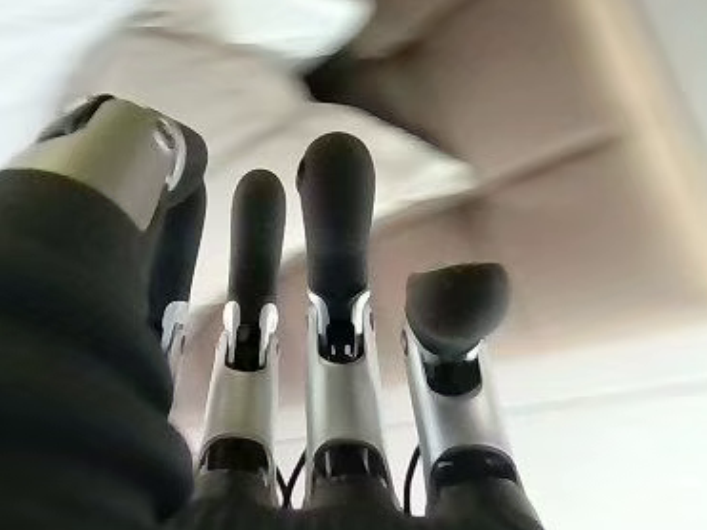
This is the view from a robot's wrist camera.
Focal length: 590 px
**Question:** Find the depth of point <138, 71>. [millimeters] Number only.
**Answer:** 576

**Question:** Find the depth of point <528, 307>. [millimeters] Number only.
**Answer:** 655

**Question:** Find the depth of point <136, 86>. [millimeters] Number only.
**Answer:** 582

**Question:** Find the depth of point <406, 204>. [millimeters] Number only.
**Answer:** 699

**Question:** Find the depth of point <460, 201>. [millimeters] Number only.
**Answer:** 666

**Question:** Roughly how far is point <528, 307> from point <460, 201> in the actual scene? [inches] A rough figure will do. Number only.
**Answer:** 5

